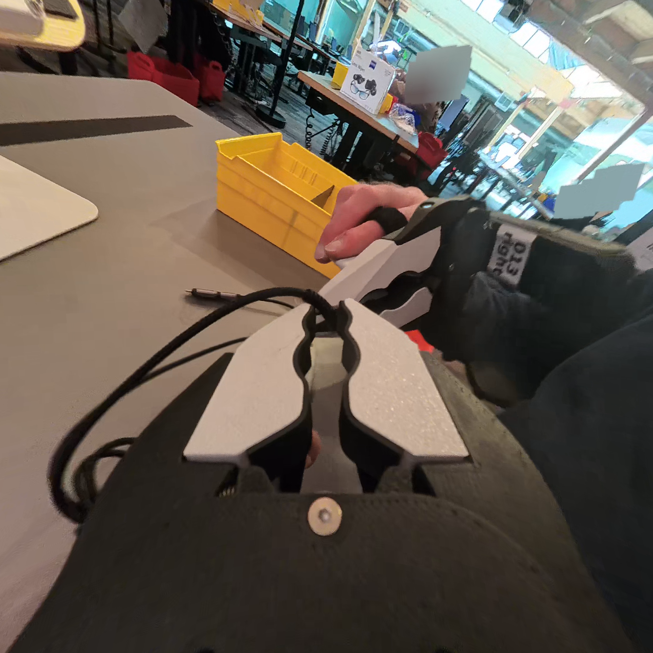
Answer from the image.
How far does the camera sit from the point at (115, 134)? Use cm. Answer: ~47.7 centimetres
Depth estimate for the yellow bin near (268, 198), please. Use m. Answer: ~0.415 metres
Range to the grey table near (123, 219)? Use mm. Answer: ~362 millimetres
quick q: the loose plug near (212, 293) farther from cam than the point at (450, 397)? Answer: Yes
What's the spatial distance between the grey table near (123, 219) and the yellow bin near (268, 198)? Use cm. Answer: ~19.5 centimetres
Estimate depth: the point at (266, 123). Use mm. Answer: ~3236 millimetres
